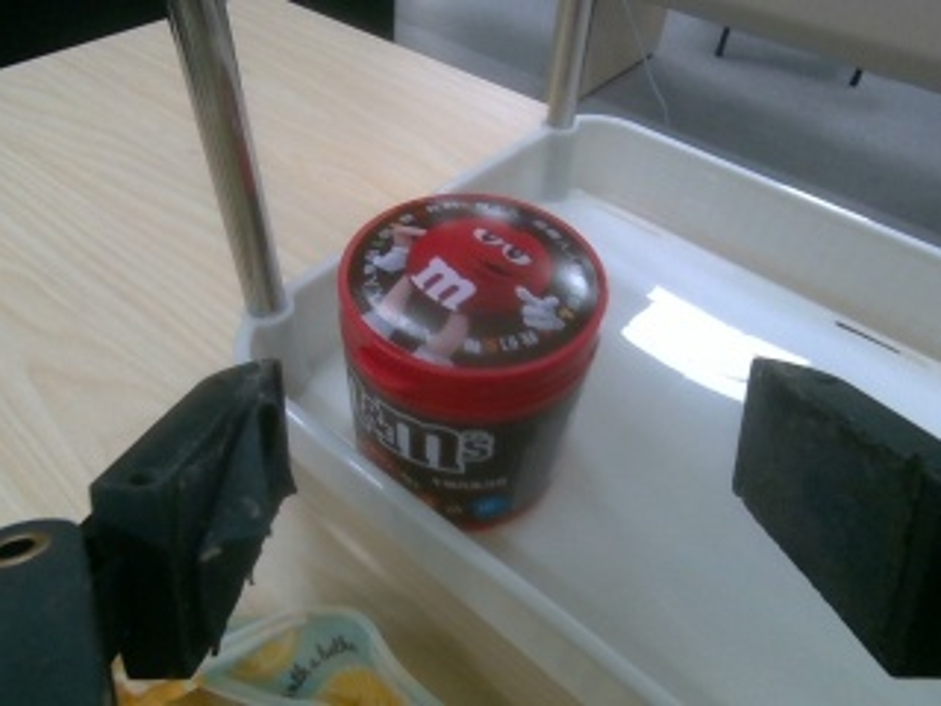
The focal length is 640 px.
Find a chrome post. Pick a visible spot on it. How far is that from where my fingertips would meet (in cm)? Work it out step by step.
Where the fingertips would meet: pixel (505, 390), depth ≈ 11.2 cm
Chrome post: pixel (230, 163), depth ≈ 15.4 cm
Ahead = object depth − fingertip depth = 15.4 − 11.2 = 4.2 cm
Right of the fingertips ≈ -6.3 cm
Down from the fingertips ≈ -5.2 cm
Straight-line distance = √(ahead² + right² + down²) = √(4.2² + (-6.3)² + (-5.2)²) = 9.2 cm
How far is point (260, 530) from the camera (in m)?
0.08
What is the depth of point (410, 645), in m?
0.20
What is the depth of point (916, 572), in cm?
6.7
